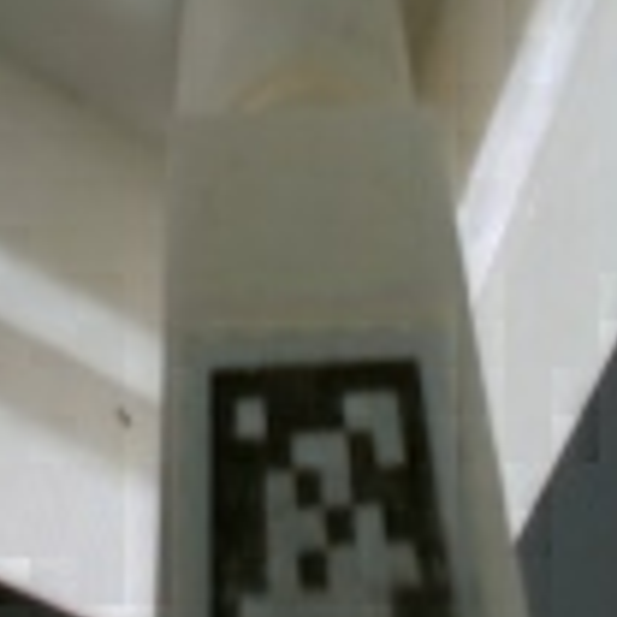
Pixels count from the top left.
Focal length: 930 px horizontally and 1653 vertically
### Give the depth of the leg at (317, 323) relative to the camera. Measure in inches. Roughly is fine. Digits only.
4

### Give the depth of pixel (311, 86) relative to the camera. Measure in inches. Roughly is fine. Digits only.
4

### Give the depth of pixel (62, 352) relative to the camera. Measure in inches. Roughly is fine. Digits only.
5

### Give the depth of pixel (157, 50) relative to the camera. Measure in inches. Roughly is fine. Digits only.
5

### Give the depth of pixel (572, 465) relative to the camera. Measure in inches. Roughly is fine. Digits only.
7

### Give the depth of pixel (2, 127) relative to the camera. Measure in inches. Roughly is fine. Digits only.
5

